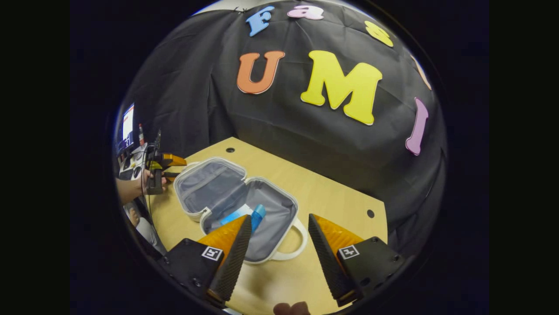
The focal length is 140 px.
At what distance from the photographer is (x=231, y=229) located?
118 mm

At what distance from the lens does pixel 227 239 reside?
9.9 centimetres

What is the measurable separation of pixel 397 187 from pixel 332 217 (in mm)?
491

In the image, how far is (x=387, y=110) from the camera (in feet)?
1.517

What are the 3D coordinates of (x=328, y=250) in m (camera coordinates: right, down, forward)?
(0.038, 0.066, 0.085)

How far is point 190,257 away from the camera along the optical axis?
2.42 inches

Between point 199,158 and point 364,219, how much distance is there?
859 mm

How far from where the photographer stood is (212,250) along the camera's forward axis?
75mm

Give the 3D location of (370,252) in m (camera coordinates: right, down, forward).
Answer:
(0.063, 0.062, 0.064)

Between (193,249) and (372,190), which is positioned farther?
(372,190)

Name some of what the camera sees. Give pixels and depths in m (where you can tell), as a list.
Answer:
- blue-and-white tube (233, 215)
- wooden table (332, 197): 0.614 m
- blue bottle (258, 215)
- white handle (293, 245): 0.393 m

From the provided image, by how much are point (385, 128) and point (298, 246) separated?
2.232 feet

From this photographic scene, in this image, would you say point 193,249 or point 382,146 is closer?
point 193,249

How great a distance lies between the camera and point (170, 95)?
0.531m

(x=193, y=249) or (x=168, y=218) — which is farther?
(x=168, y=218)

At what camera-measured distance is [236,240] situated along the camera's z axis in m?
0.100

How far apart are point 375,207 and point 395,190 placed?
0.691 ft

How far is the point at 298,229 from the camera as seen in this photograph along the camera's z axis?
1.412ft
